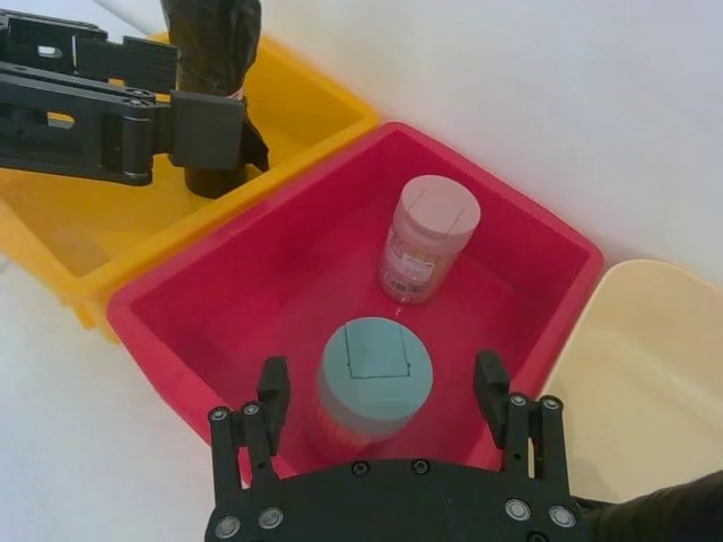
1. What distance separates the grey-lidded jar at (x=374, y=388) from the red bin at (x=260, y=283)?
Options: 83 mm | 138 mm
138 mm
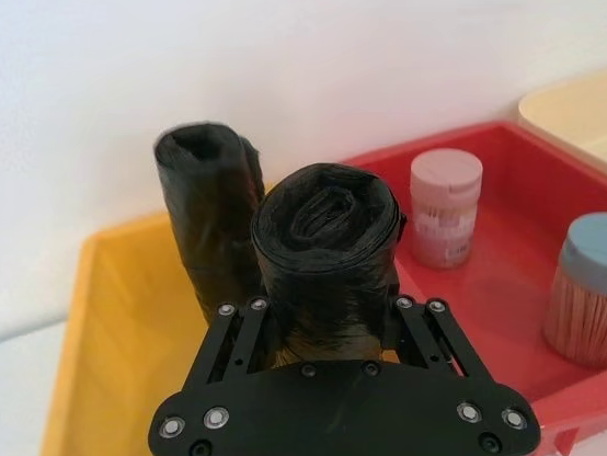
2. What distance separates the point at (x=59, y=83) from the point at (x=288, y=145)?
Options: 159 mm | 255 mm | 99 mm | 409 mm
159 mm
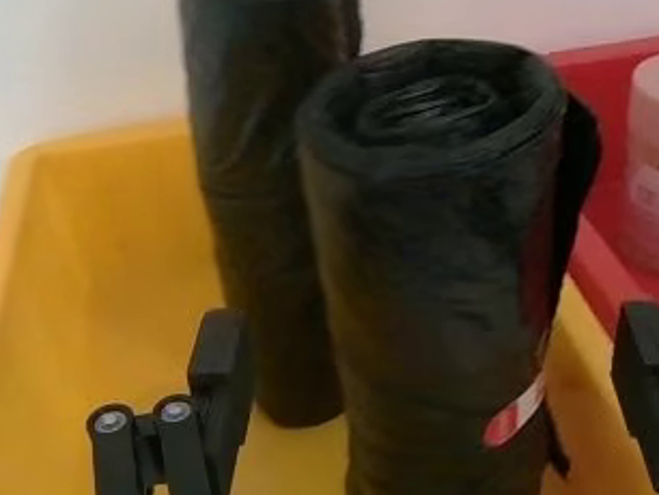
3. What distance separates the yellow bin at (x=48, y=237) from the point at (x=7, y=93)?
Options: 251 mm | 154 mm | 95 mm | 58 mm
58 mm
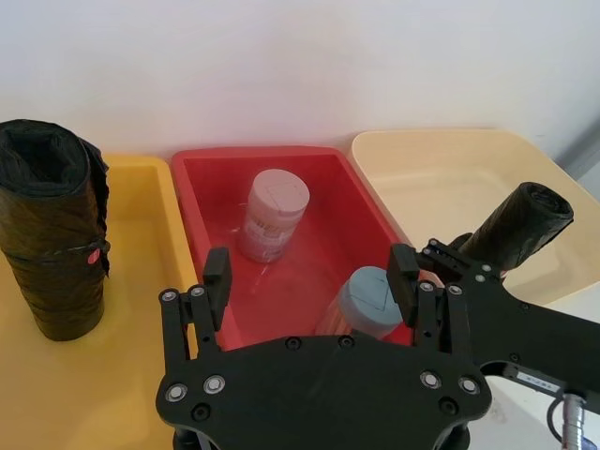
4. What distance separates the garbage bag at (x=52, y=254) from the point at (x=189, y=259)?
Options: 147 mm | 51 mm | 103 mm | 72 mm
103 mm
